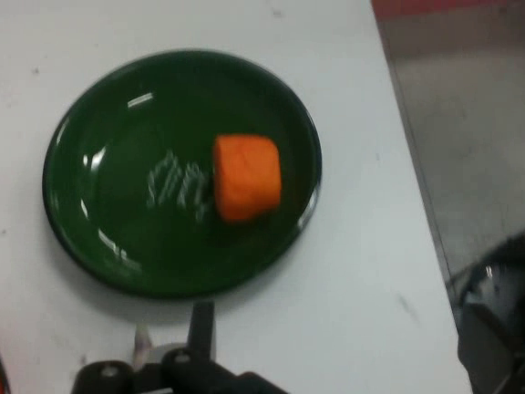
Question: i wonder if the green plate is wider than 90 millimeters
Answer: yes

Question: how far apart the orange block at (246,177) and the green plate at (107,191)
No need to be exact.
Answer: 124 millimeters

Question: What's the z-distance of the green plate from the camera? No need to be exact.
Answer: 446 millimeters

